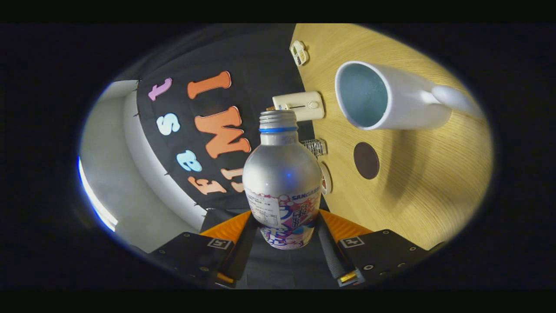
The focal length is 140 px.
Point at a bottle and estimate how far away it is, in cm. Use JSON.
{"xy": [282, 174], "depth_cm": 9.4}
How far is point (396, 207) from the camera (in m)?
0.179
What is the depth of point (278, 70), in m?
0.608
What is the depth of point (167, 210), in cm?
149.5
